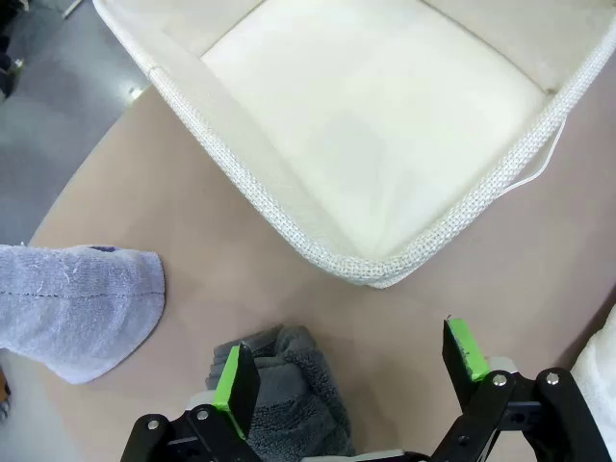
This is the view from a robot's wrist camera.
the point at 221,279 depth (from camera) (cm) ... 26.8
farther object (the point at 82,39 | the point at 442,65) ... point at 82,39
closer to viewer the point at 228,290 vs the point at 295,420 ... point at 295,420
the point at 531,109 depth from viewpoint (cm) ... 22.0
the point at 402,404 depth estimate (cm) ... 22.6
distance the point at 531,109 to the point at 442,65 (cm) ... 8.0
